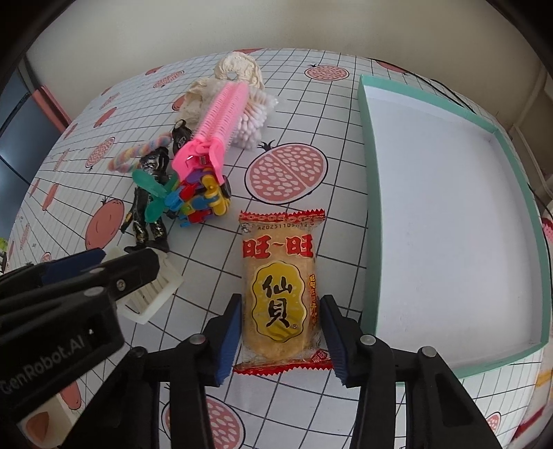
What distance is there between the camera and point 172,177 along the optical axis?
137mm

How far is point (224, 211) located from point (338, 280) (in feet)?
0.292

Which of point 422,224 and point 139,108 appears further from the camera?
point 139,108

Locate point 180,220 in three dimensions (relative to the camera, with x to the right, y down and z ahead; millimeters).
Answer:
(-81, -19, 160)

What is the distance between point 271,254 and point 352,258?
0.058 metres

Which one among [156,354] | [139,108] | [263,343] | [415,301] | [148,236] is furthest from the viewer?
[139,108]

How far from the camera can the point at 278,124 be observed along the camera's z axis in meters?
0.191

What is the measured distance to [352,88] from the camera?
21.2 cm

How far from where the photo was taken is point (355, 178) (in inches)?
6.26

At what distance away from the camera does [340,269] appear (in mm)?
135

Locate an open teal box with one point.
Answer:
[372,207]

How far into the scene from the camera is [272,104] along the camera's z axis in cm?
18.5

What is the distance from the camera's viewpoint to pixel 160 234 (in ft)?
0.465

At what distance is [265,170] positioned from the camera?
169 mm

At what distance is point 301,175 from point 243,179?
0.155ft

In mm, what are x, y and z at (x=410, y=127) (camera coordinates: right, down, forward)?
(142, -127, 175)

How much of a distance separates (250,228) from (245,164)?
3.15 inches

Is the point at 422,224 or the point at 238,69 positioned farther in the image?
the point at 238,69

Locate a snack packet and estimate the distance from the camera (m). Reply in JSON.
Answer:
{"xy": [280, 287], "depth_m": 0.105}
